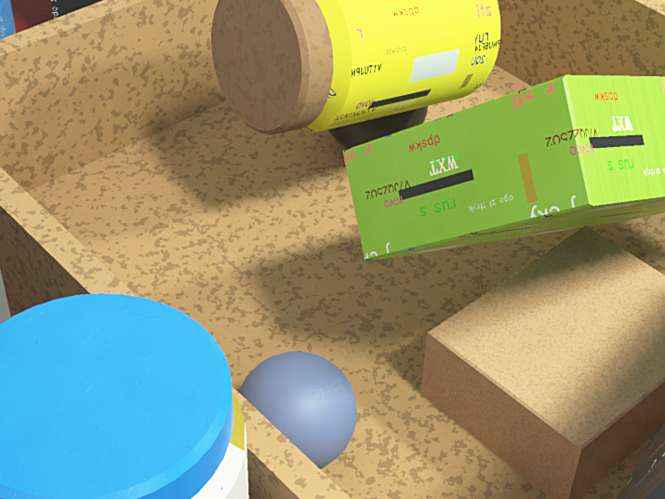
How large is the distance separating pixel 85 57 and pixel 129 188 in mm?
62

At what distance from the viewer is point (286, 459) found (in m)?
0.341

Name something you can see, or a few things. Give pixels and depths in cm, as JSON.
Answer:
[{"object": "box", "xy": [568, 362], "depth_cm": 42.2}, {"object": "ball", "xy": [305, 402], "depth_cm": 40.0}, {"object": "jar", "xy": [350, 49], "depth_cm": 44.0}]

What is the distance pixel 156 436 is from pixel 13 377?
1.57 inches

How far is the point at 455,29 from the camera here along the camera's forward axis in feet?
1.548

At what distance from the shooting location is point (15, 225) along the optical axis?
0.418 meters

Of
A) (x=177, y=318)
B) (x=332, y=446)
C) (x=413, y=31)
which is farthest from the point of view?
(x=413, y=31)

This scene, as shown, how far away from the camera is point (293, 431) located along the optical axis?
0.399 metres

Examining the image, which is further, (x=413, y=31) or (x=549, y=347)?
(x=413, y=31)

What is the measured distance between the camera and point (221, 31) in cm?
46.5

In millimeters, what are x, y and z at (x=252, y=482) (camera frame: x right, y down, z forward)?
(-24, 69, 353)

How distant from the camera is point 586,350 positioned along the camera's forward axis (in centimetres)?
42.7

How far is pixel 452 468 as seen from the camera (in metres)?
0.430

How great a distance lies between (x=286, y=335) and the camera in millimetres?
477

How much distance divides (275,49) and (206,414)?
0.198 metres

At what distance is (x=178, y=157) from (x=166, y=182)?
1.9 centimetres

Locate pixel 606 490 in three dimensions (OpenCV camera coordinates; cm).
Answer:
(9.7, 8.5, 42.4)
